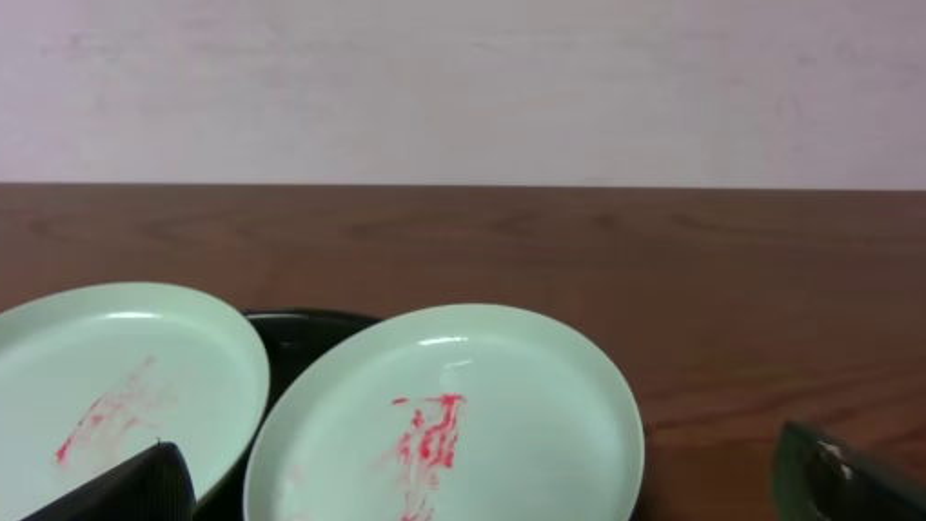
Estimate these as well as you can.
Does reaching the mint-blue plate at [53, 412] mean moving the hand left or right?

left

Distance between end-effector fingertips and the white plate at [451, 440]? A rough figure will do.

201 mm

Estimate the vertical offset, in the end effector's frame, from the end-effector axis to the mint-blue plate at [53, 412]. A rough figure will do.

126 mm down

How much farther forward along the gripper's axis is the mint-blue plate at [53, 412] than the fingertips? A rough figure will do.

173 mm

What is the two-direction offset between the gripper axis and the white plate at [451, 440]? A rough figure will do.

7 mm left / 127 mm down

